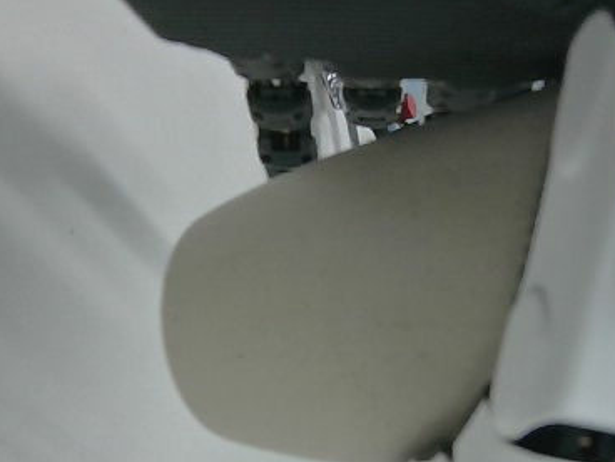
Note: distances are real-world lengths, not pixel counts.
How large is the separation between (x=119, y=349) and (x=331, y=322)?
203 millimetres

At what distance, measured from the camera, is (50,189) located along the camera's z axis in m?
0.300

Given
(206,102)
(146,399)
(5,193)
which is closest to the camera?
(5,193)

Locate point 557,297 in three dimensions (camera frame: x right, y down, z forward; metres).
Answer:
(0.032, 0.008, 0.096)

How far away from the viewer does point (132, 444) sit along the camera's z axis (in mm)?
312

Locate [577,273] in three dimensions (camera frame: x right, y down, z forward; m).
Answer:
(0.033, 0.005, 0.093)

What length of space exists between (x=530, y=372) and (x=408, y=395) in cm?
3.3

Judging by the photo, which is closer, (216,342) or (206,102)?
(216,342)

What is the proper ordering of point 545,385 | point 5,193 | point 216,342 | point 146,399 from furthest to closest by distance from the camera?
point 146,399, point 5,193, point 216,342, point 545,385

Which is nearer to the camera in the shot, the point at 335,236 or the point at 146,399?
the point at 335,236

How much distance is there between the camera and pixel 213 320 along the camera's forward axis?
0.146m

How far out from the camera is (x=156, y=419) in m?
0.328

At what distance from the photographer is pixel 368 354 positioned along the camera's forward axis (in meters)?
0.130

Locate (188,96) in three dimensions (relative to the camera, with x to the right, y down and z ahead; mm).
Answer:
(-59, -67, 398)

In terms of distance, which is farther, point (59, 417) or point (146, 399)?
point (146, 399)

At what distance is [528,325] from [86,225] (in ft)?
0.799

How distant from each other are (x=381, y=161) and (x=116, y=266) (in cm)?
21.1

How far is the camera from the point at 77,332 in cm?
29.8

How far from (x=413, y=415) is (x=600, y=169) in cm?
5.8

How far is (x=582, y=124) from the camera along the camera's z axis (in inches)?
3.61

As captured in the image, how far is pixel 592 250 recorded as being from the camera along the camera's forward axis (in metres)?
0.091

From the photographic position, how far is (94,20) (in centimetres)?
34.3

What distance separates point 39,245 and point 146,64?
0.386 ft
